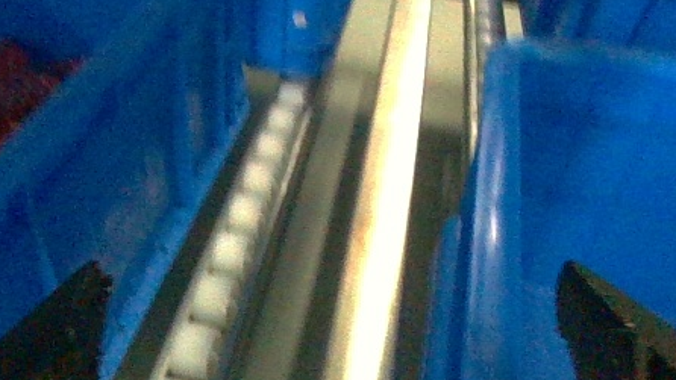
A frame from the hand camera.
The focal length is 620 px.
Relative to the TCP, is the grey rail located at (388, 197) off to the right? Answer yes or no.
Yes
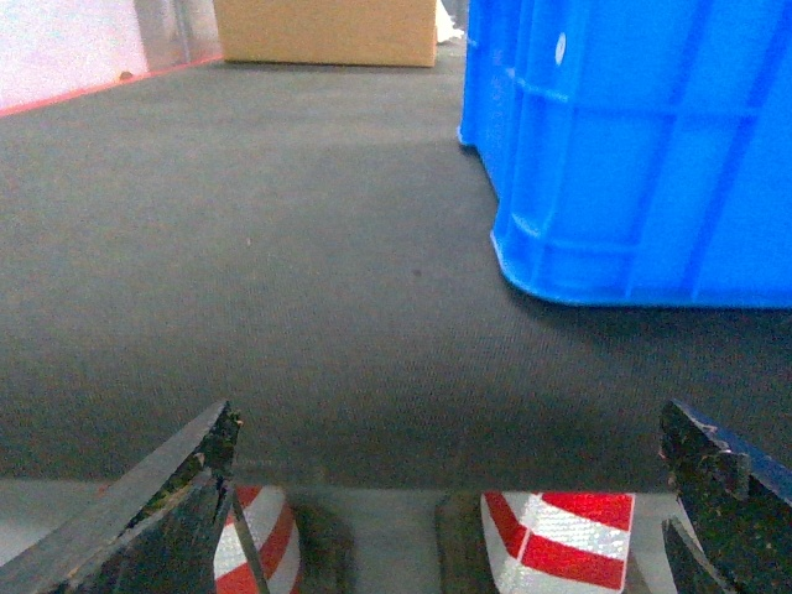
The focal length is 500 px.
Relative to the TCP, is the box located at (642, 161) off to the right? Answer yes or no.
Yes
